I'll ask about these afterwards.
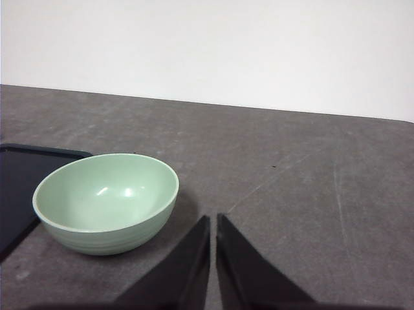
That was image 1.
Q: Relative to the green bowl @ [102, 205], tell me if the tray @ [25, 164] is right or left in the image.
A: Left.
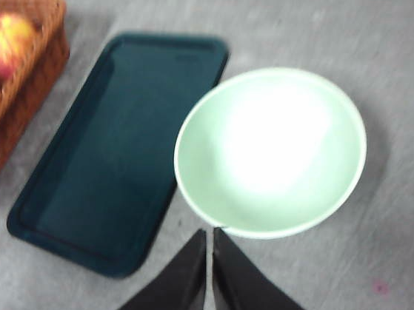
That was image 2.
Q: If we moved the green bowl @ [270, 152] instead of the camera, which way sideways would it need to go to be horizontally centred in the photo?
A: Left.
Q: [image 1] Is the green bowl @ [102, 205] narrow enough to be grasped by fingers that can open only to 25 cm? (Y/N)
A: Y.
